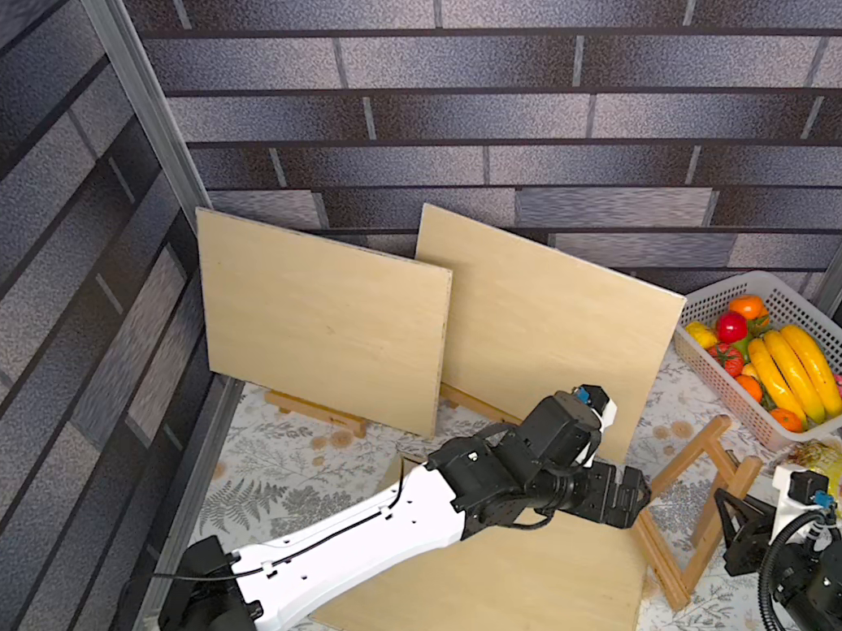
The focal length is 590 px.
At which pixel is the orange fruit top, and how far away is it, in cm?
(752, 307), 113.0 cm
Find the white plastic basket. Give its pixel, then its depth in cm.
(776, 360), 105.3 cm
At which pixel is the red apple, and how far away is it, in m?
(732, 325), 1.071 m
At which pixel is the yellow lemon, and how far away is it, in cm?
(697, 328), 112.5 cm
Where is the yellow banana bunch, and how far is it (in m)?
(792, 365), 1.035 m
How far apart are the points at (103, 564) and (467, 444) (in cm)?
61.9
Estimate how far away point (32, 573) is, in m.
0.695
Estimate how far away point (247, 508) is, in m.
0.966
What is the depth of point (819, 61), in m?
0.881
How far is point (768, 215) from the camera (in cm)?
108.9
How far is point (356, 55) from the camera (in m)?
0.868
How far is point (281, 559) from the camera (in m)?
0.446
